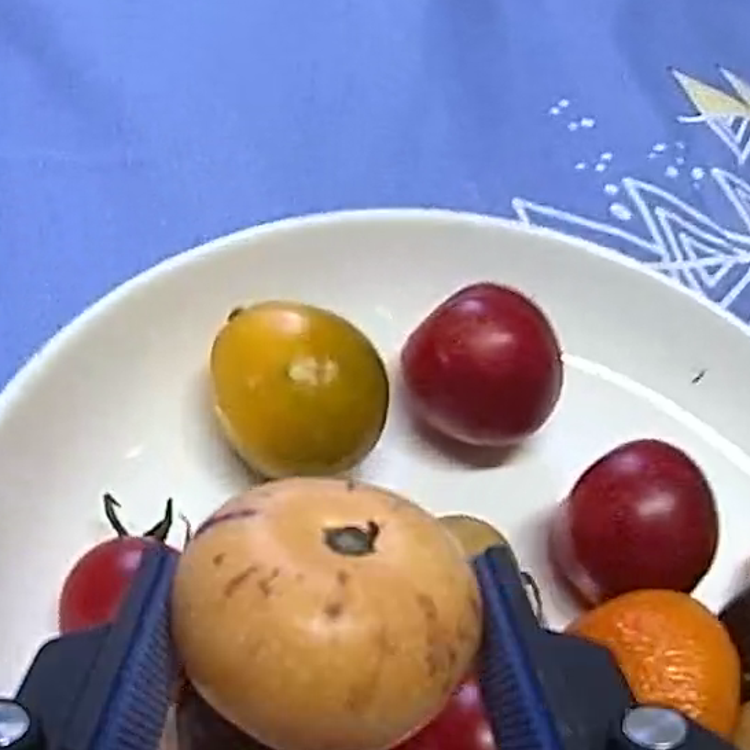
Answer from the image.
If a laser pointer held at the big orange at x=677, y=658 put its dot on the tan speckled fruit at x=326, y=609, in which direction across the image was it shining, right or left?
Left
Which border of the image, right or left, is farther from the big orange at x=677, y=658?
Left
If the tan speckled fruit at x=326, y=609 were put where the big orange at x=677, y=658 is and the big orange at x=677, y=658 where the tan speckled fruit at x=326, y=609 is, would the big orange at x=677, y=658 be moving toward the camera?
Yes
